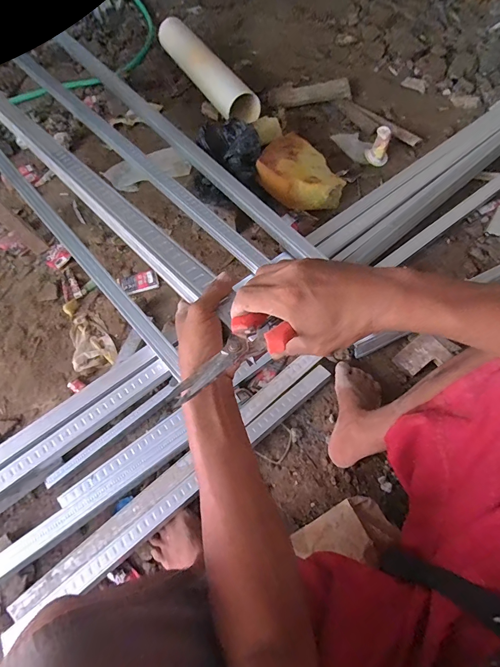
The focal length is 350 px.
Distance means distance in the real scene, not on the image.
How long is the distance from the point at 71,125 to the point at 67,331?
0.887m

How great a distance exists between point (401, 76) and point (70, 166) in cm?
121.3

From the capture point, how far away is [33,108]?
1.293 meters

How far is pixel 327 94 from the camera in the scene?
45.78 inches

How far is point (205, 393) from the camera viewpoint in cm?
32.6

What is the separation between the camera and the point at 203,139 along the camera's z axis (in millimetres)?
940

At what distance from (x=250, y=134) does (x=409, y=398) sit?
76.0cm

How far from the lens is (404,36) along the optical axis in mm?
1229

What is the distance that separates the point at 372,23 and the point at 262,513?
1.721 metres

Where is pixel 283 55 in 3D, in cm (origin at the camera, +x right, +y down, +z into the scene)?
(12.6, -103.7, 131.5)

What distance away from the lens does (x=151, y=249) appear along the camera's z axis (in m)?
0.425

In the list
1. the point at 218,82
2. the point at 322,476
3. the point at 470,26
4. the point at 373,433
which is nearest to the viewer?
the point at 373,433

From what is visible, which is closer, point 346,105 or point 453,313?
point 453,313

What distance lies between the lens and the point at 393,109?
3.777ft

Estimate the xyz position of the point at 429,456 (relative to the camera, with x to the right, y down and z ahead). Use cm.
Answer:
(21.2, 14.5, 41.5)

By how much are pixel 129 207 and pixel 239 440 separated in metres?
0.341

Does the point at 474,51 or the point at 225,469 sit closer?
the point at 225,469

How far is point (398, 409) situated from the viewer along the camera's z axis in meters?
0.522

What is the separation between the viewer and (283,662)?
0.815 feet

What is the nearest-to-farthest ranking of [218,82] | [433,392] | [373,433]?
[433,392] → [373,433] → [218,82]

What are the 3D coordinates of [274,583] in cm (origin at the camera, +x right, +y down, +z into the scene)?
(1.9, 19.7, 27.8)

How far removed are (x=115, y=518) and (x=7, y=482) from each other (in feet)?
0.661

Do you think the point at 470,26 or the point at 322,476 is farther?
the point at 470,26
